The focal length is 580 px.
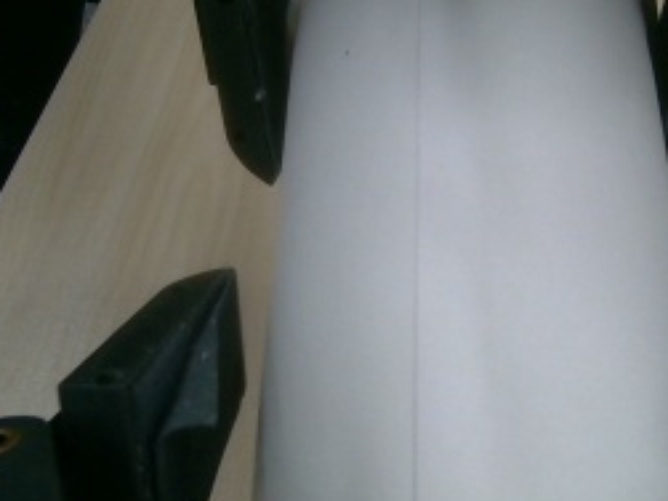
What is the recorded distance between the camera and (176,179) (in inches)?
8.49

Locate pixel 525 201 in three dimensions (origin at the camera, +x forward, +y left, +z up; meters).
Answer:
(0.063, -0.021, 0.005)

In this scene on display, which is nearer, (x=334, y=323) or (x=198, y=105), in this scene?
(x=334, y=323)

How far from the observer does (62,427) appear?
64 millimetres

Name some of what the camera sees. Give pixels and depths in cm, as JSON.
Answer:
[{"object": "white paper cup", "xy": [477, 273], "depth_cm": 6.0}]

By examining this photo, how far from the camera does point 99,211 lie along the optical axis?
8.03 inches

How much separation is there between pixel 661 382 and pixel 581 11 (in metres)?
0.048

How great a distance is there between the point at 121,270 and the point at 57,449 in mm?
130

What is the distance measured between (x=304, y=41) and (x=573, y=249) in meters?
0.049

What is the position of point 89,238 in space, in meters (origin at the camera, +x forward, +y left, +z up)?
(0.196, 0.078, 0.004)

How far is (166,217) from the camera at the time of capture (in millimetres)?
203

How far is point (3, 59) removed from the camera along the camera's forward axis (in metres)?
0.416

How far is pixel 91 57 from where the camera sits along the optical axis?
0.265 metres

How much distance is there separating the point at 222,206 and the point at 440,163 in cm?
15.0

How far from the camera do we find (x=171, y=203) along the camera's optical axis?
208 millimetres

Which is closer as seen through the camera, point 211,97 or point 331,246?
point 331,246

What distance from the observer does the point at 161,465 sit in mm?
65

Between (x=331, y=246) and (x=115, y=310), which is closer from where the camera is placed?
(x=331, y=246)
